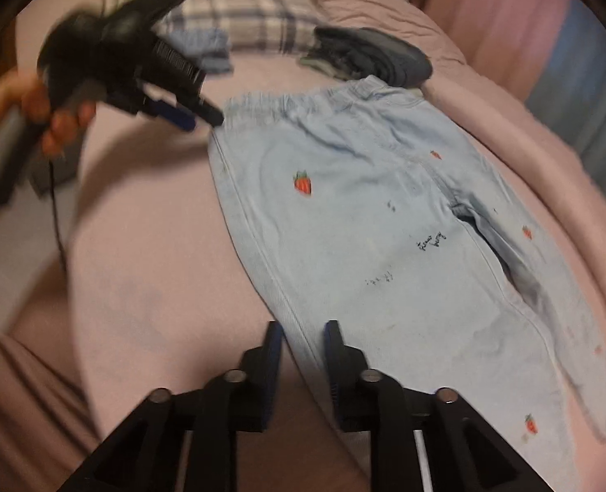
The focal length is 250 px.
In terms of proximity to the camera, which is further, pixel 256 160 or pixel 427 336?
pixel 256 160

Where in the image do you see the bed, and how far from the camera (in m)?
[151, 310], 0.122 m

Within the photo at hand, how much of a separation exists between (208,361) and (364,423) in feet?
0.277

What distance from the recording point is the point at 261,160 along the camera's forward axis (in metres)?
0.195

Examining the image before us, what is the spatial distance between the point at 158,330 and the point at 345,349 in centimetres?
9.9

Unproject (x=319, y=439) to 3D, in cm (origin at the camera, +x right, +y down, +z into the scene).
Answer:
(0.8, 9.6, 9.9)

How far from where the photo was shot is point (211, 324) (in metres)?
0.125

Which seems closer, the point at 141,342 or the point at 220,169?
the point at 141,342

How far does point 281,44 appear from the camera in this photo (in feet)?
1.398

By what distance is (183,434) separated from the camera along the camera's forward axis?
5.8cm

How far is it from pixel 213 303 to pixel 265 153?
12.9 cm

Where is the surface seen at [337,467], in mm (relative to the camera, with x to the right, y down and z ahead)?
(17, 111, 90)

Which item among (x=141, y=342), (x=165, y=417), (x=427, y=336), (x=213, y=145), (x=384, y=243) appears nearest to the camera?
(x=165, y=417)

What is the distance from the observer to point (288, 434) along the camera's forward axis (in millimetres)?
99

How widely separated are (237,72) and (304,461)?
50.6 centimetres

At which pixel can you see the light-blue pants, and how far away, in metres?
(373,244), 0.168 metres

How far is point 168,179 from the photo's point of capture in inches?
7.22

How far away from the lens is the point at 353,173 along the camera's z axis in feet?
0.648

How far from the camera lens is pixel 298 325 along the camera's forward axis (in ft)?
0.431
